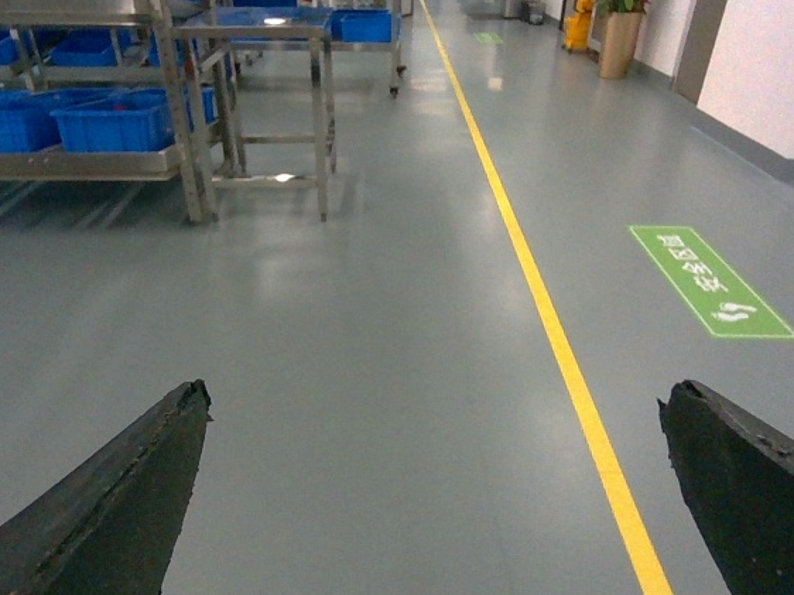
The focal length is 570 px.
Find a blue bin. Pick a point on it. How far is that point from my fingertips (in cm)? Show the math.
Where the fingertips would meet: pixel (430, 399), depth ≈ 10.1 cm
Blue bin: pixel (133, 122), depth ≈ 207.1 cm
Ahead = object depth - fingertip depth = 207.1 - 10.1 = 197.0 cm
Right of the fingertips ≈ -91.0 cm
Down from the fingertips ≈ -57.0 cm
Straight-line distance = sqrt(ahead^2 + right^2 + down^2) = sqrt(197.0^2 + (-91.0)^2 + (-57.0)^2) = 224.4 cm
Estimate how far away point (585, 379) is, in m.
1.580
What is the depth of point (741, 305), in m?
1.905
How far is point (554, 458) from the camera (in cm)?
134.4
